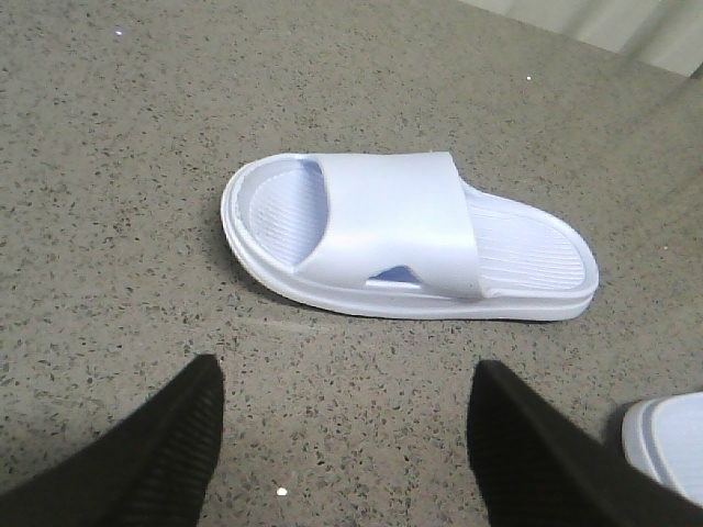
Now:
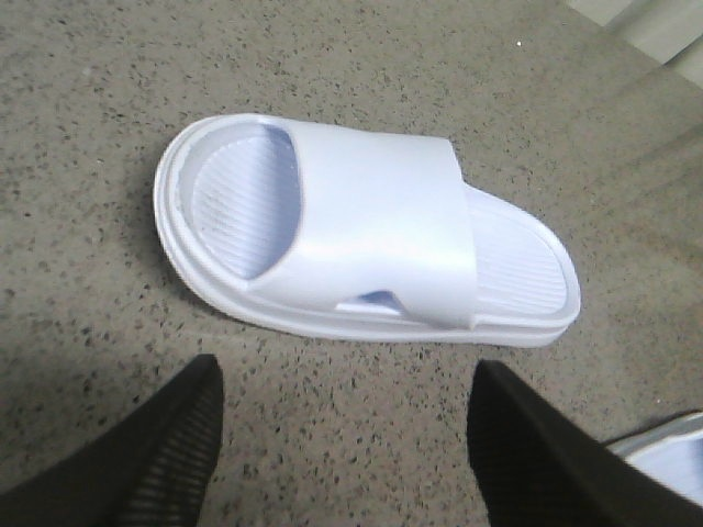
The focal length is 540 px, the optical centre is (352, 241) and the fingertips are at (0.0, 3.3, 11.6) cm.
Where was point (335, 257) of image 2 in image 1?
[358, 243]
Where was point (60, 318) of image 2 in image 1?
[165, 305]
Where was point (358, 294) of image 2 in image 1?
[381, 271]
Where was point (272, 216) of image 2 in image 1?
[310, 225]
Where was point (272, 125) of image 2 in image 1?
[306, 159]
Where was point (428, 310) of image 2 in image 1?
[441, 279]
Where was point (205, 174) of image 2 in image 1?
[258, 198]
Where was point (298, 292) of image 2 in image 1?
[332, 272]
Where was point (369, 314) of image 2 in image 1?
[395, 289]
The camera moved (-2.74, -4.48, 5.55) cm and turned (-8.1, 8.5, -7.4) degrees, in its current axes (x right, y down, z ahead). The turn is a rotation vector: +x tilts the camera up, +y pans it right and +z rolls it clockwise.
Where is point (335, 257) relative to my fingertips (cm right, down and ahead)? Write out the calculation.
In image 1: (358, 243)
Lens distortion: small
Corrected for the turn = (358, 243) rotated by (8.1, -8.5, 7.4) degrees = (282, 161)
Shift in y = 161 − 257 = -96 px
Pixels from centre = 161 − 241 = -80 px
Depth = (focal length × move down − pixels from centre × move ahead) ÷ shift = (540 × (-4.48) − (-80) × 5.55) ÷ (-96) = (-2419.2 − (-444)) ÷ (-96) = -1975.2 ÷ (-96) = 20.6 cm
Right of the camera = (x − centre x) × depth ÷ focal length = (335 − 352) × 20.6 ÷ 540 = -0.6 cm
Down from the camera = (y − centre y) × depth ÷ focal length = (257 − 241) × 20.6 ÷ 540 = 0.6 cm
Offset = (right, down, depth) − fingertips = (-0.6, 0.6, 20.6) − (0.0, 3.3, 11.6) = (-0.6, -2.7, 9.0) cm
Is that point where the fingertips would close? no
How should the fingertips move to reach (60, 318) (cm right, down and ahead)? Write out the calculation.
In image 1: (165, 305)
Lens distortion: small
Corrected for the turn = (165, 305) rotated by (8.1, -8.5, 7.4) degrees = (68, 199)
Shift in y = 199 − 318 = -119 px
Pixels from centre = 199 − 241 = -42 px
Depth = (focal length × move down − pixels from centre × move ahead) ÷ shift = (540 × (-4.48) − (-42) × 5.55) ÷ (-119) = (-2419.2 − (-233.1)) ÷ (-119) = -2186.1 ÷ (-119) = 18.4 cm
Right of the camera ≈ -9.8 cm
Down from the camera ≈ 2.6 cm
Offset = (right, down, depth) − fingertips = (-9.8, 2.6, 18.4) − (0.0, 3.3, 11.6) = (-9.8, -0.7, 6.8) cm
Is that point where the fingertips would close? no
